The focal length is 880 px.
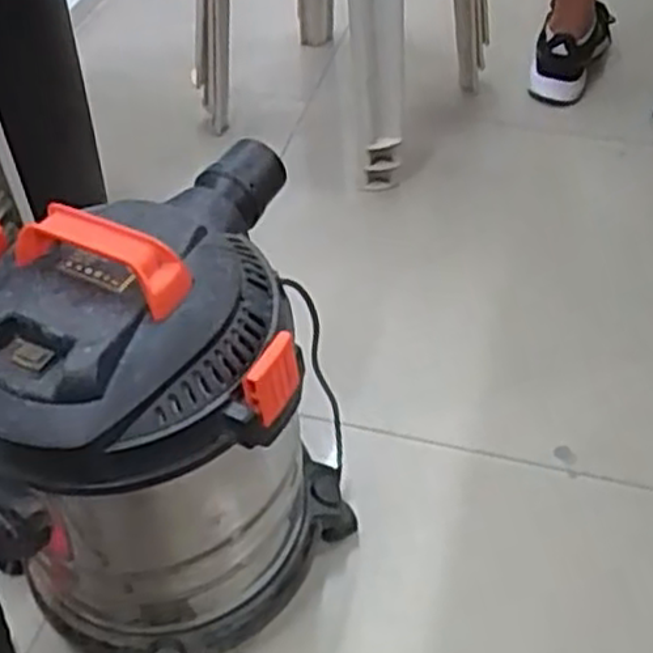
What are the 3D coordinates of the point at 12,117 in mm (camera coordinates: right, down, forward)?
(-343, -229, 948)

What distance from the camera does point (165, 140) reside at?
1.341m

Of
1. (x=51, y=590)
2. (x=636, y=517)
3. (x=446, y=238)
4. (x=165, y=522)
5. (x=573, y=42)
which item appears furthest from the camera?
(x=573, y=42)

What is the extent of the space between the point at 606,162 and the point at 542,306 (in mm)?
289

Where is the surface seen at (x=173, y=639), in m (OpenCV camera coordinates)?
(-0.130, 0.263, 0.780)

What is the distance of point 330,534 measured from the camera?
2.905 feet

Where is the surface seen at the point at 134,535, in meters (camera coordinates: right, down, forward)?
(-0.145, 0.156, 0.685)

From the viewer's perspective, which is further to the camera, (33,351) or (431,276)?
(431,276)

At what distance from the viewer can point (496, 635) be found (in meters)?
0.856

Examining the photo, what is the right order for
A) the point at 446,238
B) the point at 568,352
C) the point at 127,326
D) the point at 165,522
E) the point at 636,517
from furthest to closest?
the point at 446,238 → the point at 568,352 → the point at 636,517 → the point at 165,522 → the point at 127,326

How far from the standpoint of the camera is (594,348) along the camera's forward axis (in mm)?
1040

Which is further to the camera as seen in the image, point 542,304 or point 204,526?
point 542,304

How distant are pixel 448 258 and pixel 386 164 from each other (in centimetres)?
18.2

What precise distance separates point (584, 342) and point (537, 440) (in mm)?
142

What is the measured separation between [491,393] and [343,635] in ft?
1.034

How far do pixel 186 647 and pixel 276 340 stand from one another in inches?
12.57

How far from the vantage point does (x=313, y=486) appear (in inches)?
34.50

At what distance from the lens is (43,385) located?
0.592 metres

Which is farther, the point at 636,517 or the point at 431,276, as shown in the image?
the point at 431,276

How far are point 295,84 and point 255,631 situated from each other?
0.958m

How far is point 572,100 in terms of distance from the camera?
4.536 ft

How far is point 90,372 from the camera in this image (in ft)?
1.925

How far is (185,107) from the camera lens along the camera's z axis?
1337 mm
